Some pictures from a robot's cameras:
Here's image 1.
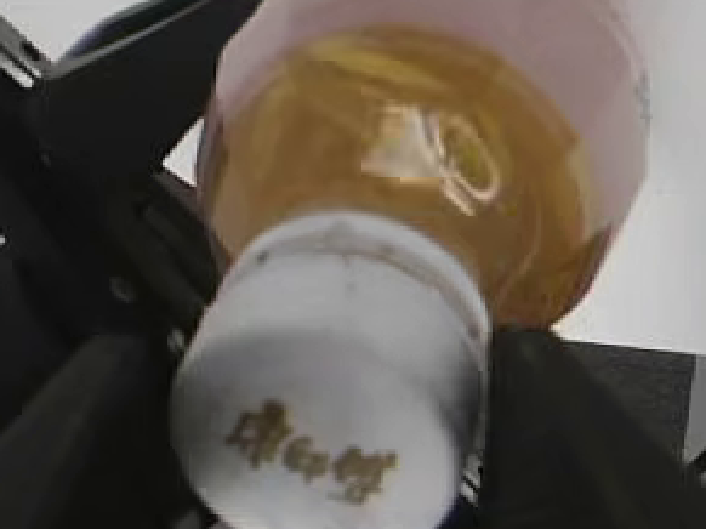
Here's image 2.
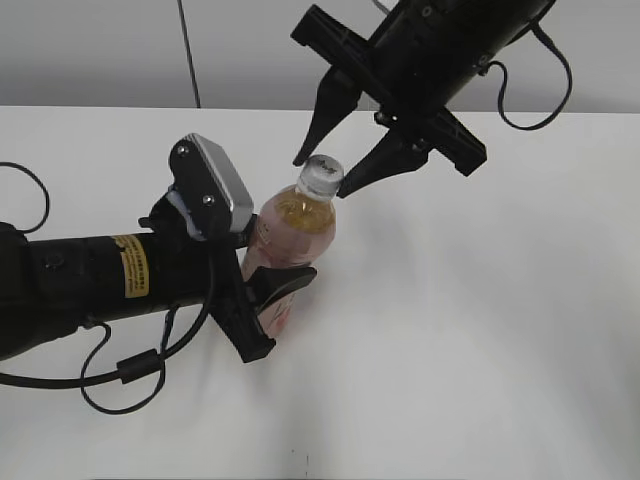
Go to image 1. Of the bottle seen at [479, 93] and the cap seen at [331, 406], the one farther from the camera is the bottle.
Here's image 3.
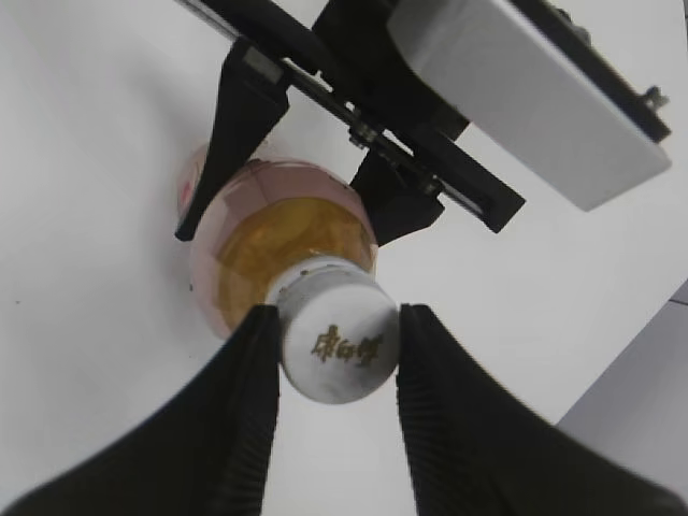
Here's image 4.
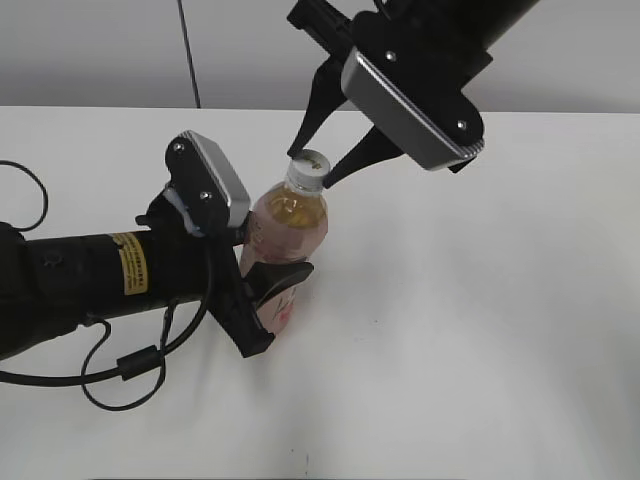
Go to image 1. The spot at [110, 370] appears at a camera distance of 4.2 inches.
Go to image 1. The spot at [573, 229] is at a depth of 5.7 inches.
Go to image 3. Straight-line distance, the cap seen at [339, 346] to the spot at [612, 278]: 22.2 inches.
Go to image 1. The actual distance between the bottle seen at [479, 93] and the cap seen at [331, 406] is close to 1.7 inches.
